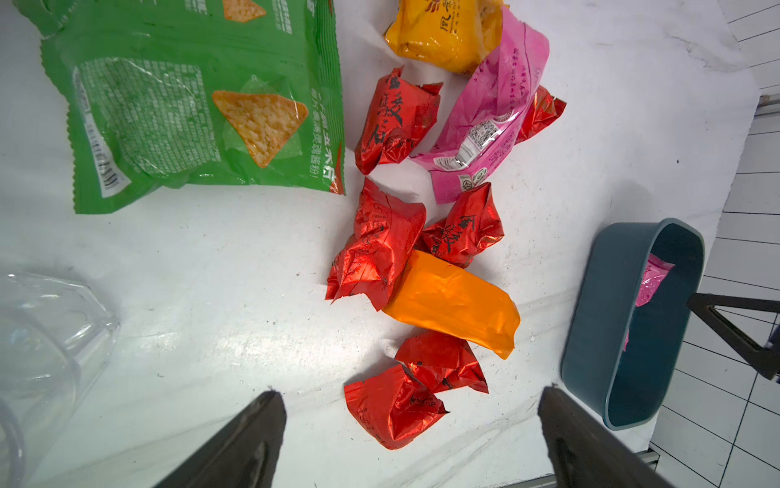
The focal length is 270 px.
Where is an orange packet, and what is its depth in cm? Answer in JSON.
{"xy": [443, 300], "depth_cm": 21.3}
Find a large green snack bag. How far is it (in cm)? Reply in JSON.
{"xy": [201, 87], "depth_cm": 12.5}
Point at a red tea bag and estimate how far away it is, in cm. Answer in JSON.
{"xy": [391, 402], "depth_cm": 21.4}
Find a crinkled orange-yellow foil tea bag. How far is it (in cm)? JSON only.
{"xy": [445, 33], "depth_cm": 18.6}
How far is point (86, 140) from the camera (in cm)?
12.1
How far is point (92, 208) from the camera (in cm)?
12.5
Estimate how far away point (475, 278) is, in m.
0.22
